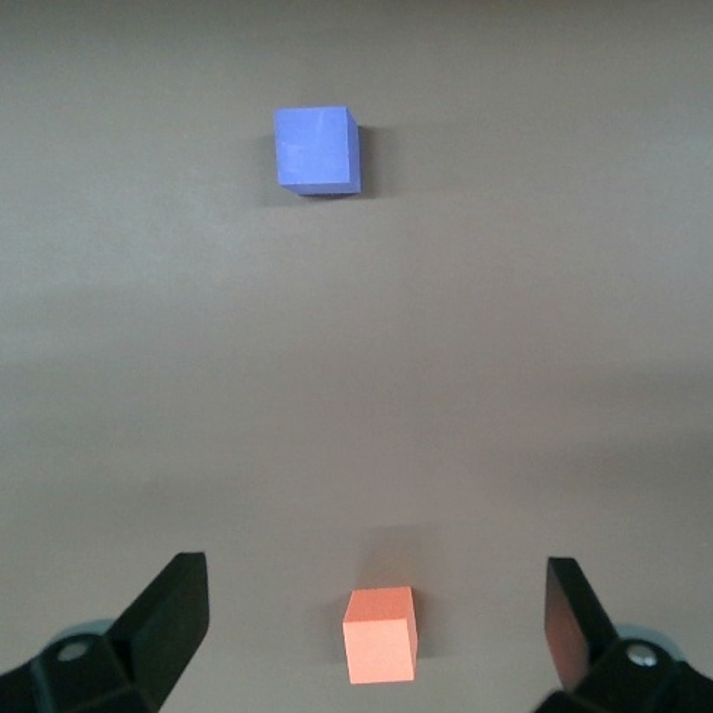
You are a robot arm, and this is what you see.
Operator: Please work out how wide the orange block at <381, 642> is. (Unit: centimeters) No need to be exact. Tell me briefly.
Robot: 7 cm, roughly.
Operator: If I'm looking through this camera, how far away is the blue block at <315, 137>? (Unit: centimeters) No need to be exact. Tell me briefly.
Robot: 46 cm from the camera.
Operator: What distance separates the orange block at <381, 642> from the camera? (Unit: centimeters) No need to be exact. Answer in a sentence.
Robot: The orange block at <381, 642> sits about 52 cm away.
